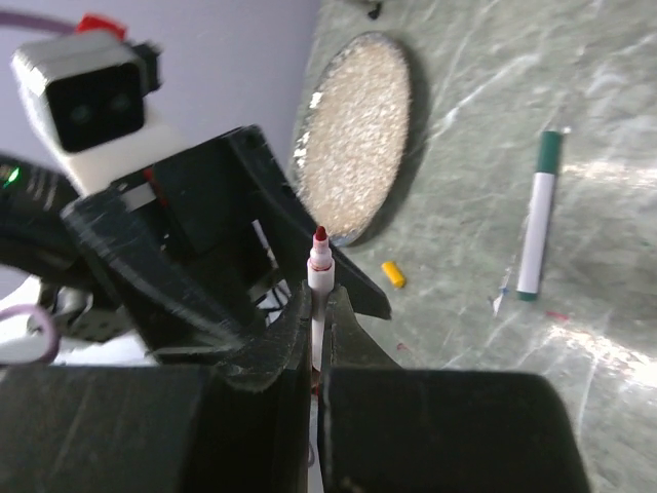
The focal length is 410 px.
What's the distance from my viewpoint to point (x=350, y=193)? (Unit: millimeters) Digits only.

512

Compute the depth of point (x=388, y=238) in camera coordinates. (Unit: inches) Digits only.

17.7

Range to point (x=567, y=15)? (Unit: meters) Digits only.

0.291

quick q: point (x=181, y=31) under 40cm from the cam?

nope

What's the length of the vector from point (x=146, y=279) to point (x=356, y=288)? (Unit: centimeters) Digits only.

9.0

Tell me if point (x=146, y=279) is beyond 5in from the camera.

yep

